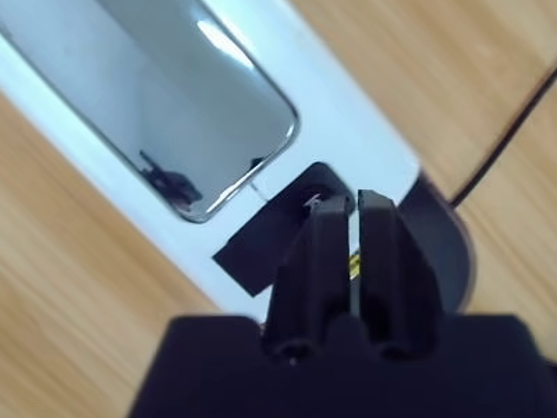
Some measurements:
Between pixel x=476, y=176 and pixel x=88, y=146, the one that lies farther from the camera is pixel x=476, y=176.
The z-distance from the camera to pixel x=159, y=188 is 136 mm.
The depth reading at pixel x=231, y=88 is 129 mm.
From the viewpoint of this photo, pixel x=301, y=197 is 129 mm away.
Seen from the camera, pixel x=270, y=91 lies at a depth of 129 mm.
